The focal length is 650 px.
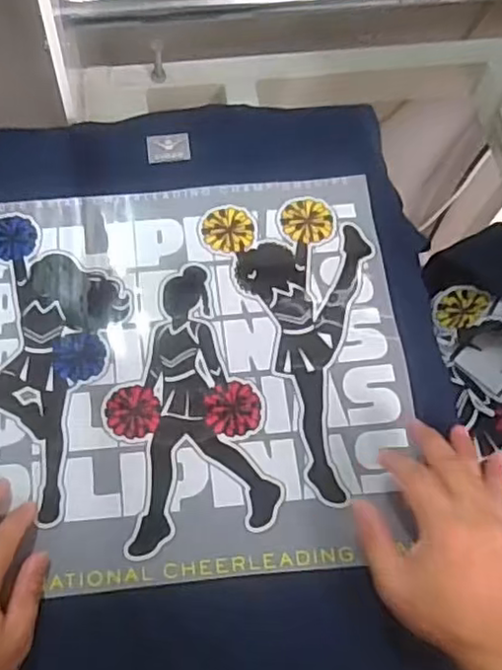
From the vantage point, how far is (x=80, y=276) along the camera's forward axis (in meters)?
0.56

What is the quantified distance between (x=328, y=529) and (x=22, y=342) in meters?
0.29

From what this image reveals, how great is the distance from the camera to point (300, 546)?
48.6 centimetres

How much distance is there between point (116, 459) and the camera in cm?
49.9

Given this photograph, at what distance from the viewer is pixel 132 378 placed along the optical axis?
1.724 ft

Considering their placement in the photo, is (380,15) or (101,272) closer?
(101,272)

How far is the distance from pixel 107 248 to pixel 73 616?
1.010 feet

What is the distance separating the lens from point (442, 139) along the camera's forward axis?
123.1 centimetres

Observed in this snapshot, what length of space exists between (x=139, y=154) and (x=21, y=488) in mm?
337

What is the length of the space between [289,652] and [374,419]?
0.611 ft

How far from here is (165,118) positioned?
651mm

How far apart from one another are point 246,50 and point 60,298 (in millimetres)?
565

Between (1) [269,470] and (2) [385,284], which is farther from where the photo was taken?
(2) [385,284]

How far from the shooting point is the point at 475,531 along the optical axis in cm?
42.9

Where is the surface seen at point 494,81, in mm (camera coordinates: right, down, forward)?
(314, -331, 885)

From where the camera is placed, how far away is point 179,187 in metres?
0.62

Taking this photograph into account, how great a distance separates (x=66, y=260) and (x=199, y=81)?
37.1 centimetres

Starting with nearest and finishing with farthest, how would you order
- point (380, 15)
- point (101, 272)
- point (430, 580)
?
point (430, 580), point (101, 272), point (380, 15)

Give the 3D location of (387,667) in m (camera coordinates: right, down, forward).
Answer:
(0.093, 0.231, 0.459)

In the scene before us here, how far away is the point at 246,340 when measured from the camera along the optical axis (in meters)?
0.55

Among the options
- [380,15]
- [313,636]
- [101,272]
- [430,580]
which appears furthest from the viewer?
[380,15]

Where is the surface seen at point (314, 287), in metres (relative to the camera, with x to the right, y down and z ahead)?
(0.054, -0.041, 0.577)

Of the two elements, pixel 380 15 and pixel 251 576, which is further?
pixel 380 15
